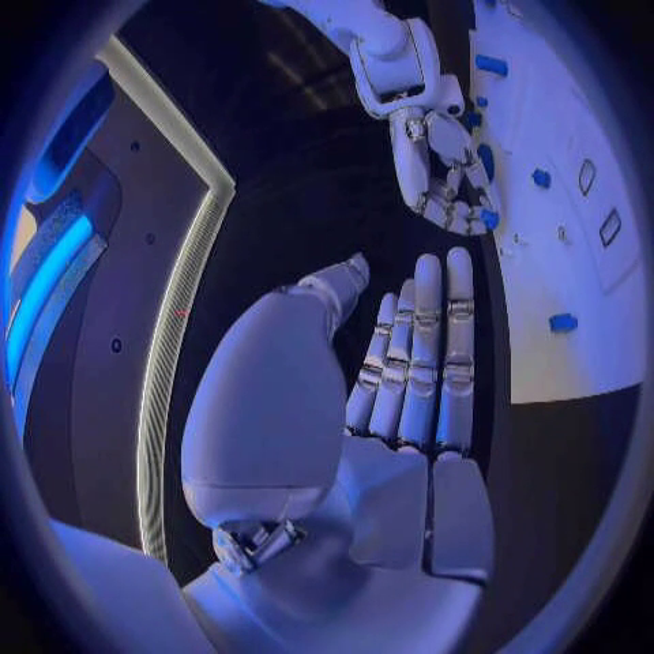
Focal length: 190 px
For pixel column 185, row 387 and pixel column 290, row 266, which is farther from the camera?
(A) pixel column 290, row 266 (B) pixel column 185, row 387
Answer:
B
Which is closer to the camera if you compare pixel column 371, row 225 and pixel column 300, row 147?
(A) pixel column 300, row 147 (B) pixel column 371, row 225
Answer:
B
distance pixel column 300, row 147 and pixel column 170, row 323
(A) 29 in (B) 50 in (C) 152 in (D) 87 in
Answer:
B
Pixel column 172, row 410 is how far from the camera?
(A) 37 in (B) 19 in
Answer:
A
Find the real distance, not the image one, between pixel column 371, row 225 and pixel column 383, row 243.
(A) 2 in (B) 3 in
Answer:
B
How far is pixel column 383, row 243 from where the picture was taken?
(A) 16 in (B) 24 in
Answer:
B
